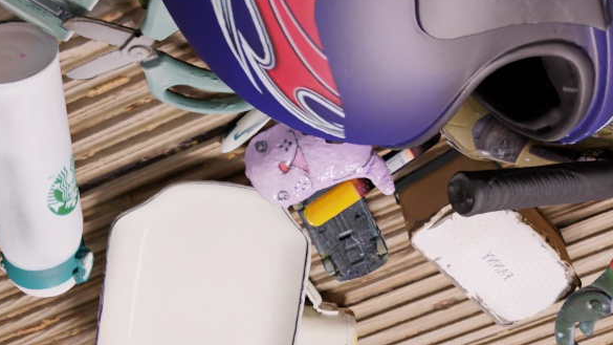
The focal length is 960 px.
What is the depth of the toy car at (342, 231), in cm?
77.4
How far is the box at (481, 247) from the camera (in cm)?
79.0
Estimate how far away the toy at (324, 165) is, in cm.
71.8
